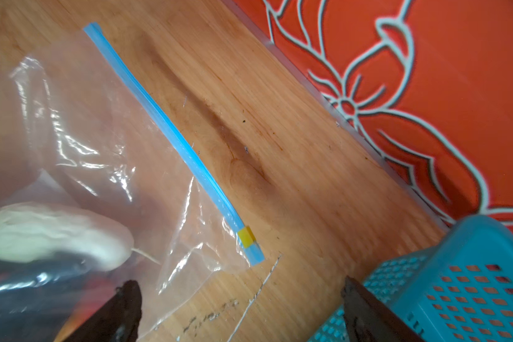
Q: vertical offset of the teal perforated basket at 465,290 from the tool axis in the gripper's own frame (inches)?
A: Down: 3.8 inches
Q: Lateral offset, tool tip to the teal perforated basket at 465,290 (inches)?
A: Right: 8.5 inches
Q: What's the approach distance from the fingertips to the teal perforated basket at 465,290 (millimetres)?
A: 66 millimetres
